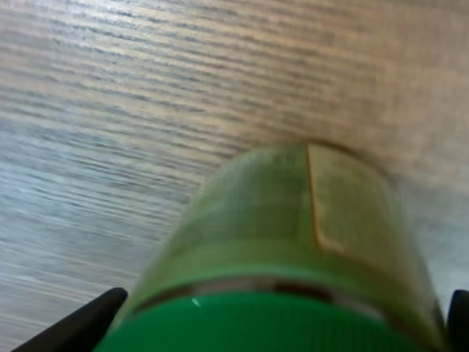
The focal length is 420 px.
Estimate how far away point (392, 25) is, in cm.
10.2
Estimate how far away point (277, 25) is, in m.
0.105
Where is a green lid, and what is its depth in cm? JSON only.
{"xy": [237, 339], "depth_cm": 5.5}
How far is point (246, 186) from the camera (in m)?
0.096
